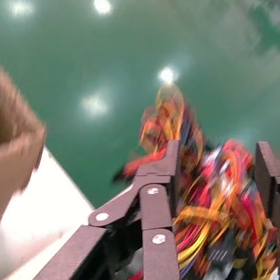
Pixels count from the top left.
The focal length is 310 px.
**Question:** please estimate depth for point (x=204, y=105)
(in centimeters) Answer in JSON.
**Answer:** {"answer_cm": 224.5}

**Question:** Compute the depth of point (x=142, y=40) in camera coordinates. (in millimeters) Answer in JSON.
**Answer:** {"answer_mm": 2320}

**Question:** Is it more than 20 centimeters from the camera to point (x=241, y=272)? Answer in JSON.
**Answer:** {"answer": true}

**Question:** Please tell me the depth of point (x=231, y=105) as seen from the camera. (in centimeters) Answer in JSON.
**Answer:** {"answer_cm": 241.6}

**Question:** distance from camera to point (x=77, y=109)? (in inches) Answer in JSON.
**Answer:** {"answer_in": 67.1}

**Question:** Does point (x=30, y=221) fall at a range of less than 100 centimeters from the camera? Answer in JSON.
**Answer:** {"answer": true}

